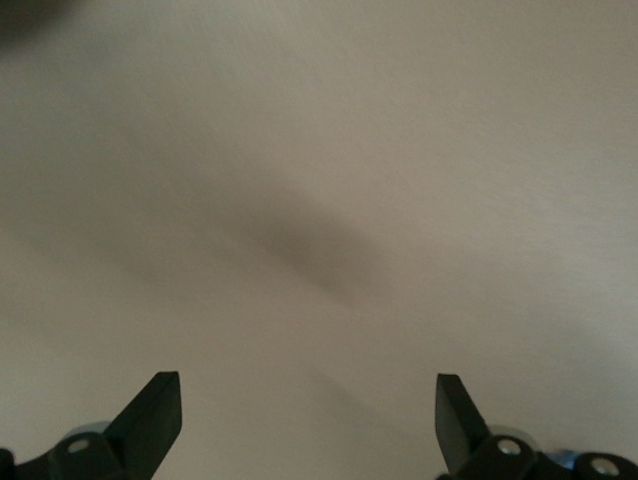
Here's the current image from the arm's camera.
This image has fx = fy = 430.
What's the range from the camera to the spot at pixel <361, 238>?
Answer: roughly 22.3 cm
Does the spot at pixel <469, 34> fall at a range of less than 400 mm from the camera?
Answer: yep
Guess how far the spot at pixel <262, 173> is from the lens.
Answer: roughly 22.2 cm
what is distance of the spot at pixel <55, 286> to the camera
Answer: roughly 25.0 cm
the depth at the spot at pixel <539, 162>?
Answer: roughly 20.4 cm
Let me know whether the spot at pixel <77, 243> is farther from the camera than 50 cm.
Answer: nope
